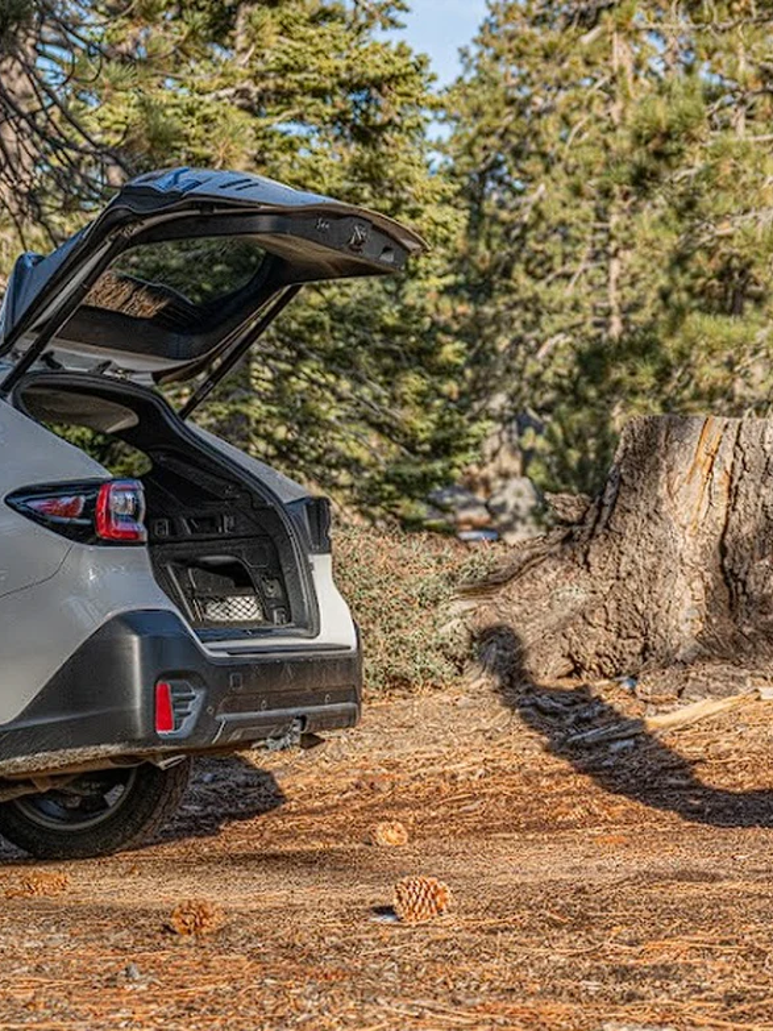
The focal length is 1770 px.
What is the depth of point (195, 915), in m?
4.39
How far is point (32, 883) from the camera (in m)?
5.64
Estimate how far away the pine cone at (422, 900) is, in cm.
459.8
